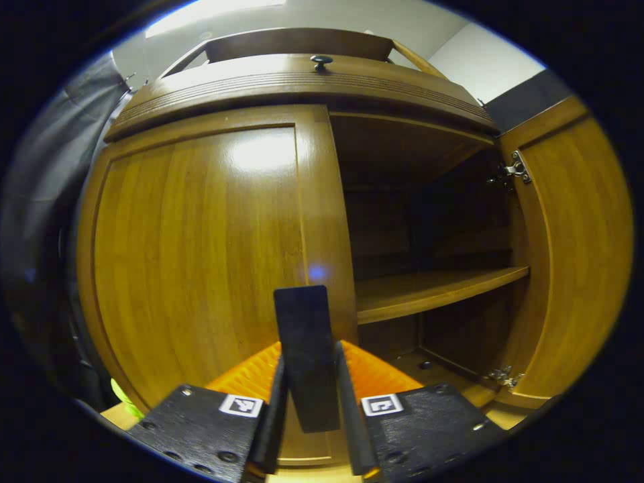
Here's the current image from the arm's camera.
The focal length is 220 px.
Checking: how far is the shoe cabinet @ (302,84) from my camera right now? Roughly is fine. Approx. 159 mm
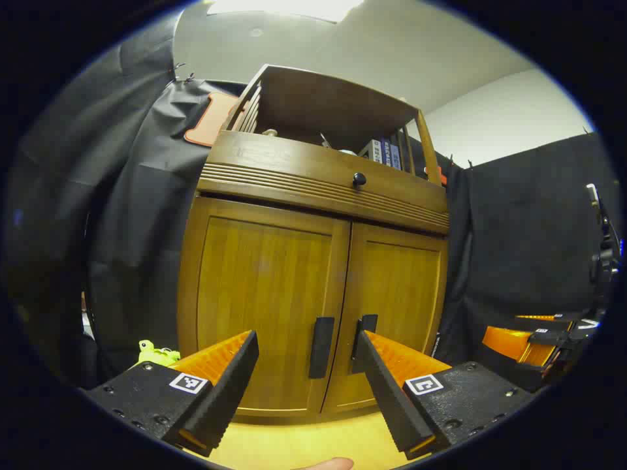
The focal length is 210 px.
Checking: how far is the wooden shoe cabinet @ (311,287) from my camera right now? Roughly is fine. Approx. 329 mm
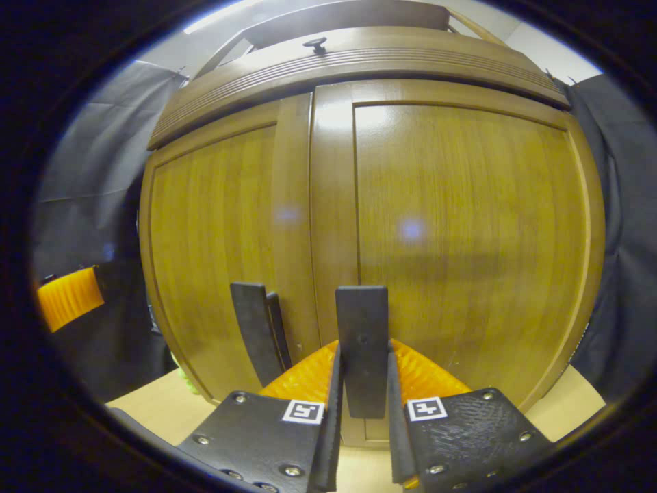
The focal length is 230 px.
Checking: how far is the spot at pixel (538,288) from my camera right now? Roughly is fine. Approx. 113 mm
